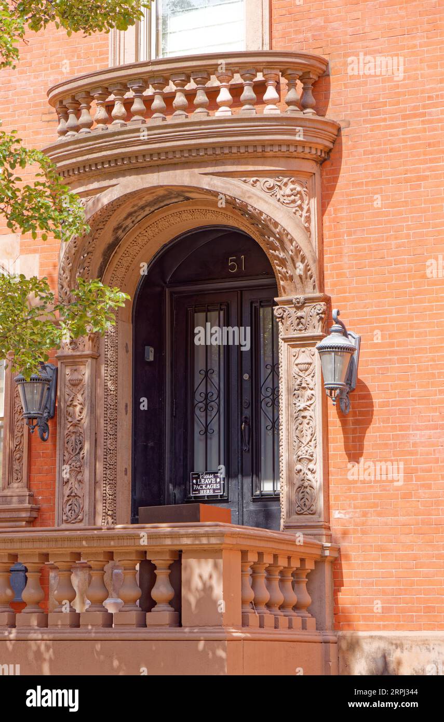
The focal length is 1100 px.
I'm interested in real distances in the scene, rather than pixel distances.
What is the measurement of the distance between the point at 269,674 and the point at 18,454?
447 centimetres

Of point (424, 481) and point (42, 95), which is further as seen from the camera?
point (42, 95)

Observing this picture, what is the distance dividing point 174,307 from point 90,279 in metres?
1.23

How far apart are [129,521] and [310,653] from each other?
2824 millimetres

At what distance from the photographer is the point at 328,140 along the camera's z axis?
433 inches

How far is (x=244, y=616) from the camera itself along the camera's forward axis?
8.69 m

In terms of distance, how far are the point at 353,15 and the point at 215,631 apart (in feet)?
21.3

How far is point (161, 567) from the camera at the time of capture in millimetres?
8500

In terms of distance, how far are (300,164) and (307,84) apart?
875mm

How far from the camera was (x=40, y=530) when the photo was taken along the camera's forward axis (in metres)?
9.02

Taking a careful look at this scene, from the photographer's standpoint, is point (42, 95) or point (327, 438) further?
point (42, 95)

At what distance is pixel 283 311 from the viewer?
35.9 ft

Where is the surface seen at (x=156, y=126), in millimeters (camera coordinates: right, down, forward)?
(-659, -2357, 11086)

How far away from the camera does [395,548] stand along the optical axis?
10.2m

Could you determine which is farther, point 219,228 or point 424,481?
point 219,228

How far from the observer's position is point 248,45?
11625 mm

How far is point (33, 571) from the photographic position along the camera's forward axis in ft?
29.7

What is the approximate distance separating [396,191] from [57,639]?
5308mm

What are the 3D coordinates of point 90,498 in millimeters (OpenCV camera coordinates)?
(-1357, 1424, 11367)

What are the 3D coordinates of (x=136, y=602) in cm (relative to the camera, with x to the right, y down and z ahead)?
(-68, 192, 876)

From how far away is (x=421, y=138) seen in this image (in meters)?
10.7
